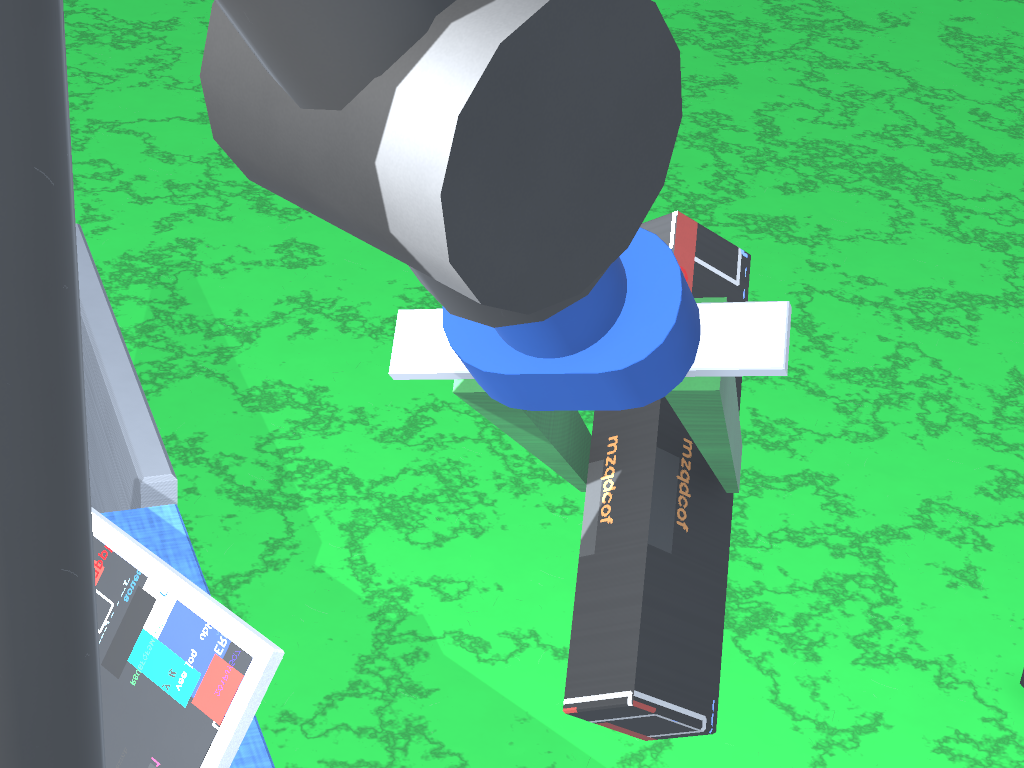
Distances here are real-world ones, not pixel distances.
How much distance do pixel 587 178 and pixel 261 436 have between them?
2.253 meters

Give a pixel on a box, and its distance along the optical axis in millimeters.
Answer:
(655,546), 672 millimeters

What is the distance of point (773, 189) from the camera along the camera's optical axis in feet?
11.867

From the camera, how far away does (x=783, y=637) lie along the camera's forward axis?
235.9 cm

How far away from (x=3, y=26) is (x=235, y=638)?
514 millimetres

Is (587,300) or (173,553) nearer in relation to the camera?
(587,300)

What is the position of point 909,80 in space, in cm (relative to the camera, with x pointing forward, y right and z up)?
(422.9, 89.1, 68.1)

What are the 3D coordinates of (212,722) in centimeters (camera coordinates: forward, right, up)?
(86.6, -13.8, -15.6)

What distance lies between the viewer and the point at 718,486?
0.704m

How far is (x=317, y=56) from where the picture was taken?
0.434 meters

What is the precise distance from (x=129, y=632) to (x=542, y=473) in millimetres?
1760

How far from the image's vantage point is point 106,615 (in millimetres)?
919

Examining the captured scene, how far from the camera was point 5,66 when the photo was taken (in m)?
0.398

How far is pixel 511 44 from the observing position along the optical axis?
423 mm

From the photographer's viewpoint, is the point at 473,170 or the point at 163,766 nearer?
the point at 473,170

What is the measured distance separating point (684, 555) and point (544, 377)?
13.6cm

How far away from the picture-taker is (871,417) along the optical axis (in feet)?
9.407
